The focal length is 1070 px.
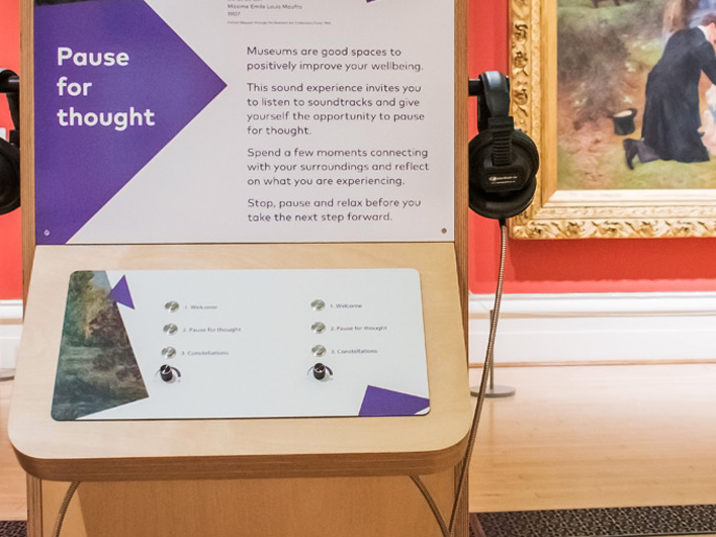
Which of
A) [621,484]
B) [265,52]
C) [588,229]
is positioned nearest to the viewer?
[265,52]

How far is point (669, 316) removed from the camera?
6.98 meters

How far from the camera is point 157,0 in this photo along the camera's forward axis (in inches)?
70.6

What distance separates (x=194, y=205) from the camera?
71.1 inches

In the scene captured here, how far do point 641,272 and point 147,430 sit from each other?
19.4 feet

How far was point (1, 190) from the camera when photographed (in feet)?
6.48

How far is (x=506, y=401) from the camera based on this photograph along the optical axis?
593 centimetres

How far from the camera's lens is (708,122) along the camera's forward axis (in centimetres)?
688

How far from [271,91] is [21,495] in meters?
3.13

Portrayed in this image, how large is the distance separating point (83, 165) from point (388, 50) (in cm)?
54

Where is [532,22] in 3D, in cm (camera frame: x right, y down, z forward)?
(112, -159, 678)

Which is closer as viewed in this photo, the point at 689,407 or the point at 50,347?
the point at 50,347

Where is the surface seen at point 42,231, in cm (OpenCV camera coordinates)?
(-51, -6, 181)

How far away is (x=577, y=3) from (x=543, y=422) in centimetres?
295

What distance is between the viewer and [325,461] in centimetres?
151

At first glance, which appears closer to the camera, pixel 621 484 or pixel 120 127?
pixel 120 127

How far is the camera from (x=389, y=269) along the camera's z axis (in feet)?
5.61

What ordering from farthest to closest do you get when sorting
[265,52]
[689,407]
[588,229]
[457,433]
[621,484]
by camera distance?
[588,229]
[689,407]
[621,484]
[265,52]
[457,433]

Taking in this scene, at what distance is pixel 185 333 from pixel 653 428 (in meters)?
4.05

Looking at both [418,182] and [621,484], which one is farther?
[621,484]

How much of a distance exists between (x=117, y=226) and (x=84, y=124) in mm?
175

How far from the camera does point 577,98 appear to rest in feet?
22.5

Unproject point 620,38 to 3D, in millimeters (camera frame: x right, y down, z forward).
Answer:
(1725, -1513, 6864)
